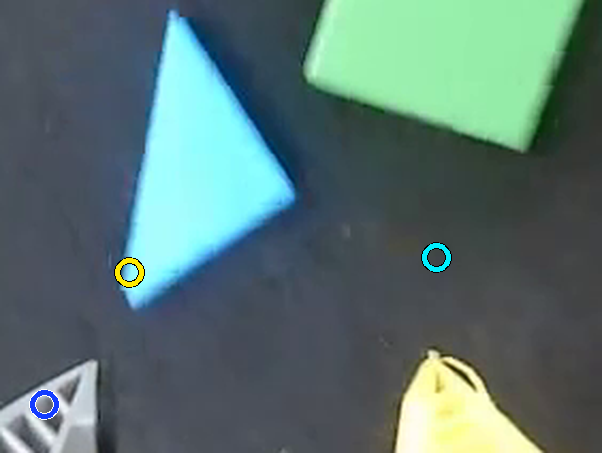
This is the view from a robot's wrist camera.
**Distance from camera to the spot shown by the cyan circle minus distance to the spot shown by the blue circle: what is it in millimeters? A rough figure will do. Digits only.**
48

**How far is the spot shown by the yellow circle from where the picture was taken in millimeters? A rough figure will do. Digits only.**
164

